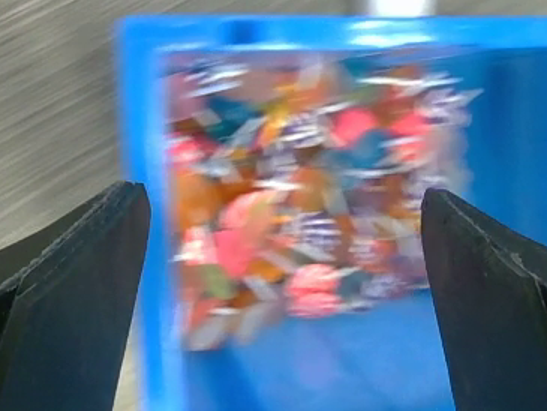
**With respect to the gripper, is the blue plastic bin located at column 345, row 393 located on the left or on the right?**
right

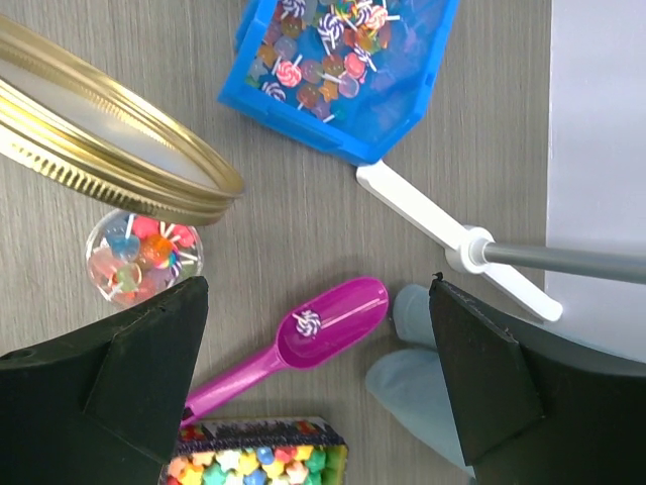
**With respect to the gripper, is the lid located at column 73, row 125 located on the left or on the right?**
left

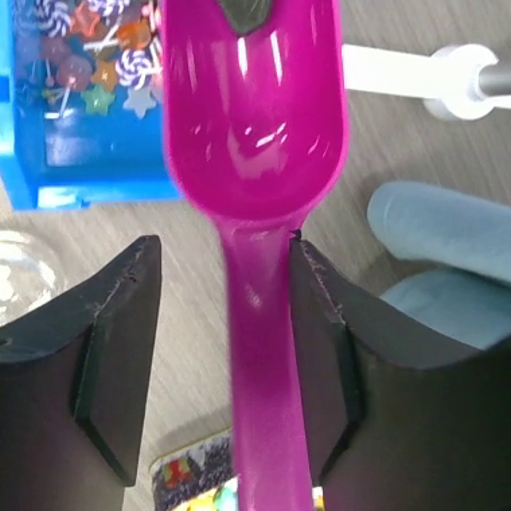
**With respect to the gripper, is the blue bin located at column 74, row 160 located on the left or on the right?**
left

